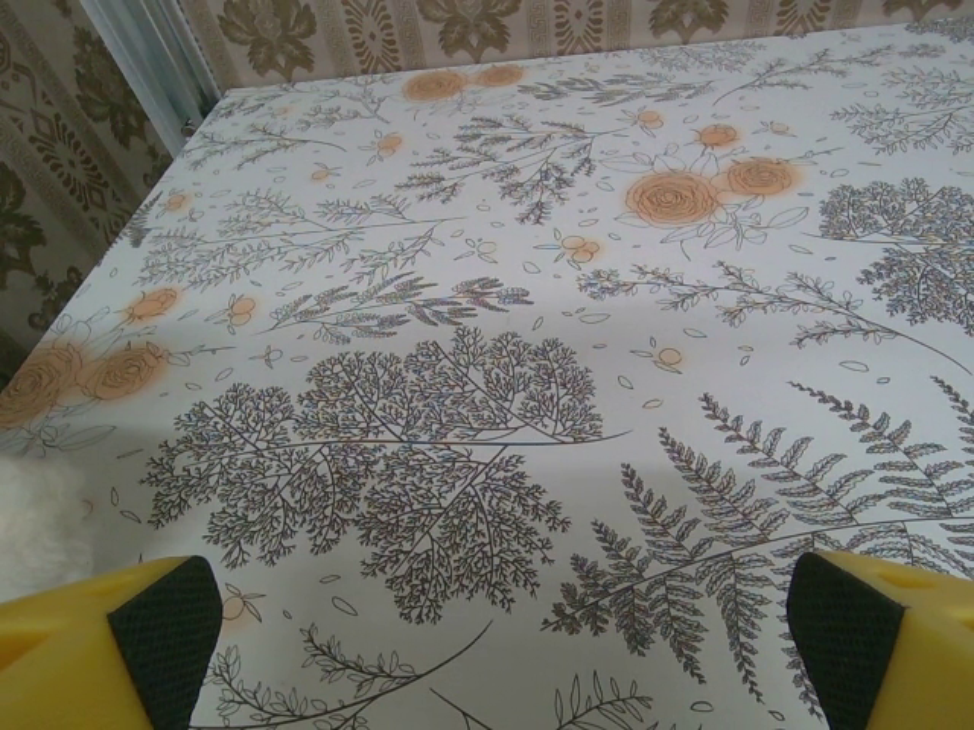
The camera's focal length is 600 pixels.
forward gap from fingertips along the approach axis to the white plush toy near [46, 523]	1.5 in
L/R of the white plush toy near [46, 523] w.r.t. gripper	Left
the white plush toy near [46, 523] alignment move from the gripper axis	4.2 in to the left, 0.8 in down
